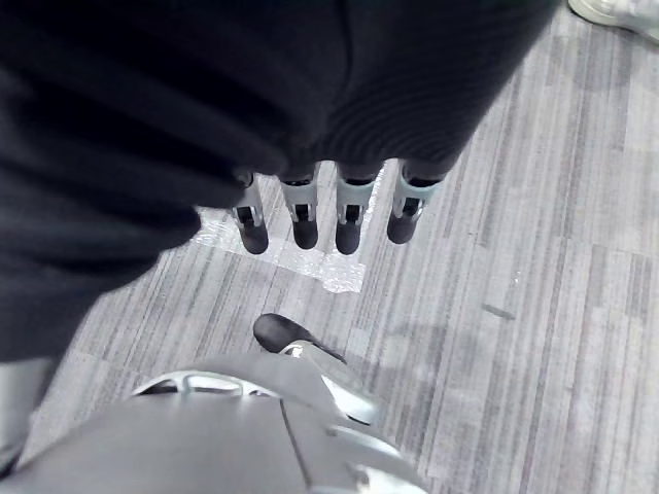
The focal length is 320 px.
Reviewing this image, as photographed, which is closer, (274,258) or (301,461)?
(301,461)

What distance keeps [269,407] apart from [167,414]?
0.05 meters

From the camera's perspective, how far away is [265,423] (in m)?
0.17

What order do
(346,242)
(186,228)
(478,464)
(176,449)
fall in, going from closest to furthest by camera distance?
(186,228), (176,449), (346,242), (478,464)

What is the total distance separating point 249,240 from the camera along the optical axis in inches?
7.40

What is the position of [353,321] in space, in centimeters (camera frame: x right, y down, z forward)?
(7.3, 10.7, 58.6)

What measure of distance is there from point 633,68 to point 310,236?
79.2cm

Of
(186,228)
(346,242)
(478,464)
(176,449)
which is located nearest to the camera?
(186,228)

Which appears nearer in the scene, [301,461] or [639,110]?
[301,461]

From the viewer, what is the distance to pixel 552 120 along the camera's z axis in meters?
0.59

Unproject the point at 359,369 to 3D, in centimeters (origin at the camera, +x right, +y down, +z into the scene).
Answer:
(8.2, 19.0, 57.2)

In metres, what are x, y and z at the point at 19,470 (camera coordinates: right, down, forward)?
(-0.106, 0.075, 0.115)

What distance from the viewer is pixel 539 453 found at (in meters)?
0.51

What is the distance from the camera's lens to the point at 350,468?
152 millimetres

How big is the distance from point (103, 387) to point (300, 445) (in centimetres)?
68.2

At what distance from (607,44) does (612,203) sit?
12.29 inches

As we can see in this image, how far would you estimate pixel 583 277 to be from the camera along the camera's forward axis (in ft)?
1.78

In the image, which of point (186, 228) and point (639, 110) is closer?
point (186, 228)

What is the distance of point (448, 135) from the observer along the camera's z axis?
0.09 m

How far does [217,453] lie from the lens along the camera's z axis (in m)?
0.14

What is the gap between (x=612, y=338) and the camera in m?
0.52

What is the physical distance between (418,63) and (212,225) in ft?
2.10

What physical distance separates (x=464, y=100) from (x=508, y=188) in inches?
23.95
